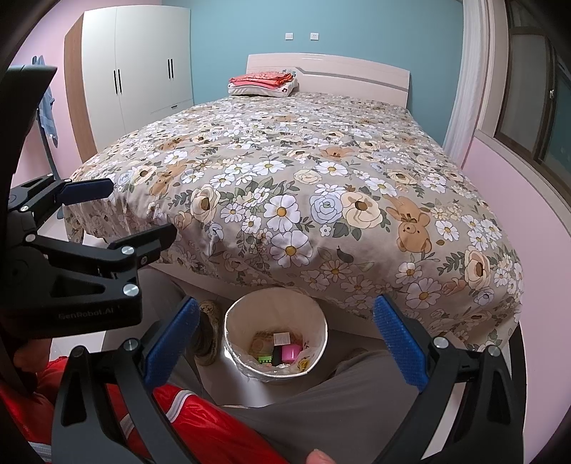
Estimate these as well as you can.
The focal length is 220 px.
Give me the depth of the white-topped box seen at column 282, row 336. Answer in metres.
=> That's 0.684 metres.
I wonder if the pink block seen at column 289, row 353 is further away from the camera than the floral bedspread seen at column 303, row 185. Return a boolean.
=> true
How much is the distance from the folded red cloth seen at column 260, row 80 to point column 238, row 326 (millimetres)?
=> Looks like 2021 millimetres.
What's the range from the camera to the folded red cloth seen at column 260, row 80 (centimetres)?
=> 164.1 centimetres from the camera.
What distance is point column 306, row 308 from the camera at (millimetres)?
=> About 561 millimetres.
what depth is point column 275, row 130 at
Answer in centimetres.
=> It's 78.4 centimetres away.
